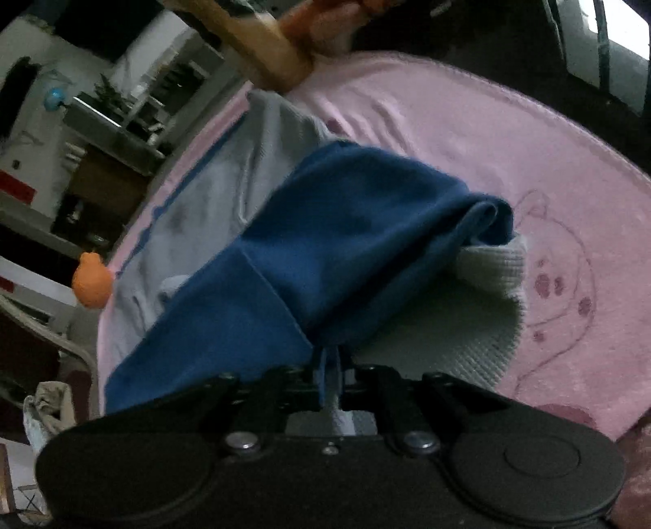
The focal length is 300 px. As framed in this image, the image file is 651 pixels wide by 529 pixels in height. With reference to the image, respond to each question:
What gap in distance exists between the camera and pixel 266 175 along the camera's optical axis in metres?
0.278

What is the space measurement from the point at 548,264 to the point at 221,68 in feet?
7.285

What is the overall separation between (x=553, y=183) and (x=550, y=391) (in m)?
0.115

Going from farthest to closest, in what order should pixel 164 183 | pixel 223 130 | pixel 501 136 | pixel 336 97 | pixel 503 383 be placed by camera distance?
pixel 164 183, pixel 223 130, pixel 336 97, pixel 501 136, pixel 503 383

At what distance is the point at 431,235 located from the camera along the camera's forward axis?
137 mm

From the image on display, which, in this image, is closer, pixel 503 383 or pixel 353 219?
pixel 503 383

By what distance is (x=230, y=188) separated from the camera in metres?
0.311

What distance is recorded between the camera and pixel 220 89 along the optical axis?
5.782ft

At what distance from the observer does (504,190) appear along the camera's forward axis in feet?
0.497

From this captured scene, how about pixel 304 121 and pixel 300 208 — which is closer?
pixel 300 208

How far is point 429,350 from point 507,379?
4.3 cm

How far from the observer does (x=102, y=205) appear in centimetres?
176.7

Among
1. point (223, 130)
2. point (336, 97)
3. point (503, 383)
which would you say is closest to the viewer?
point (503, 383)

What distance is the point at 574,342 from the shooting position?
107mm

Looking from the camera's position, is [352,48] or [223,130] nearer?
[352,48]

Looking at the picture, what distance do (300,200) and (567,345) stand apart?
18.3 cm

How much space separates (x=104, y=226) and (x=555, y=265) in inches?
105.90

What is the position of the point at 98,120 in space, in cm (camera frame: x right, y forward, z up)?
(-164.1, 141.1, 113.5)

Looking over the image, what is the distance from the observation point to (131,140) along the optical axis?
5.439 ft

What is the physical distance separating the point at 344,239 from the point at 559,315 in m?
0.126

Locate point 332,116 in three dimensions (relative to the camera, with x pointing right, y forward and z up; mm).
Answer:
(1, 262, 160)

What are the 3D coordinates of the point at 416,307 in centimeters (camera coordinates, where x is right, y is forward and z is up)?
(4.3, 15.1, -1.3)

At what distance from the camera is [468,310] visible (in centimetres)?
13.4
